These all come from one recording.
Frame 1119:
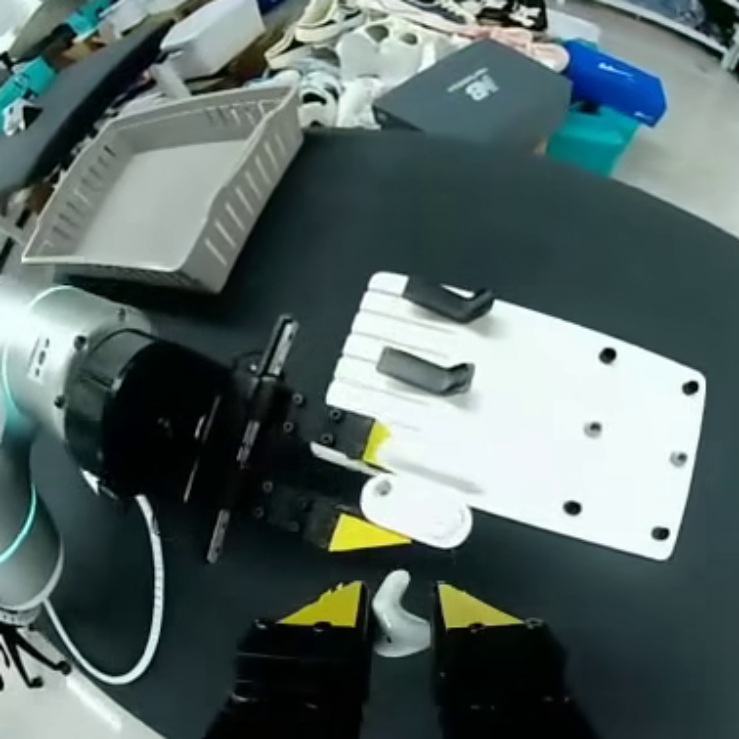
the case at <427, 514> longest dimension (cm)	4.9
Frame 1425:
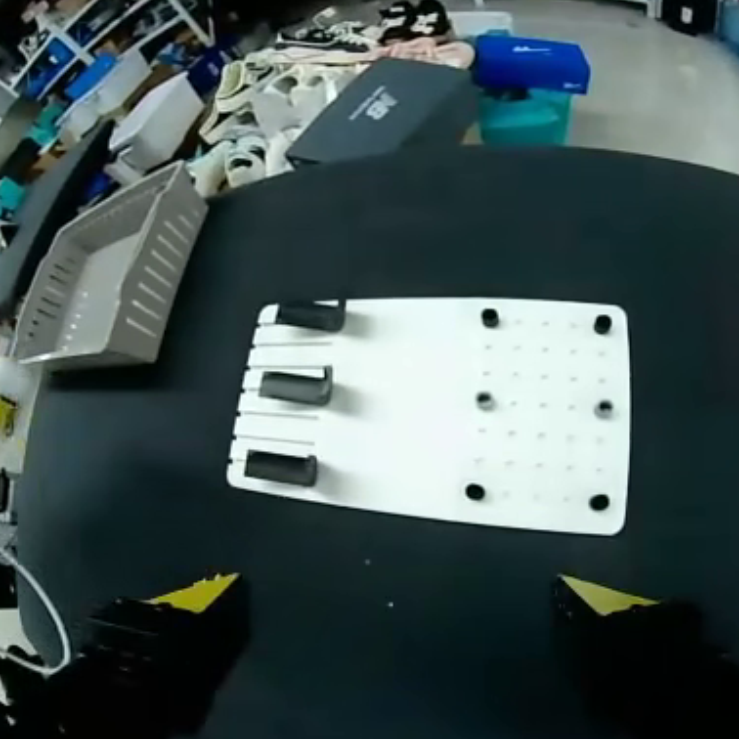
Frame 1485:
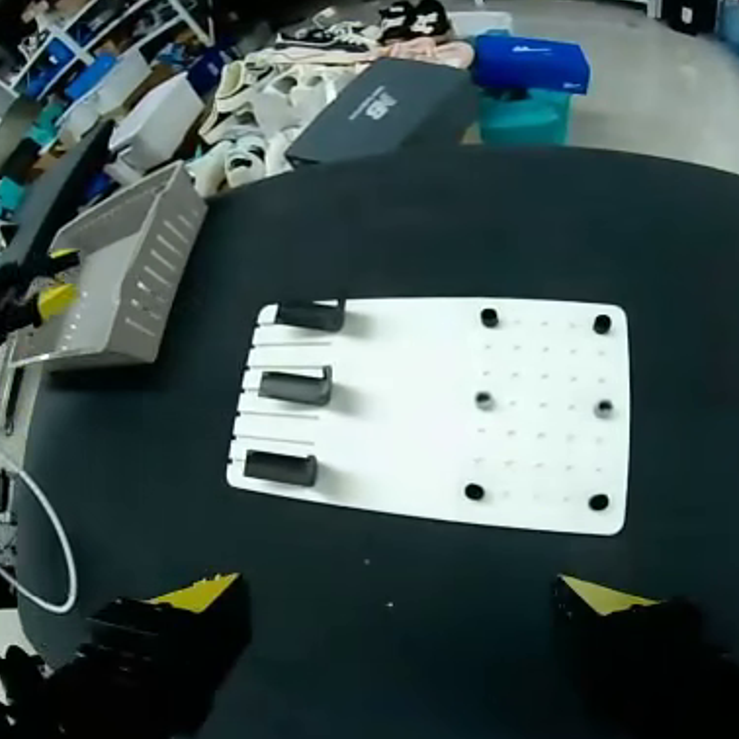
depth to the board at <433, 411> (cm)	28.1
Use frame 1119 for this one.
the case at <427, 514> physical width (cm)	2.6
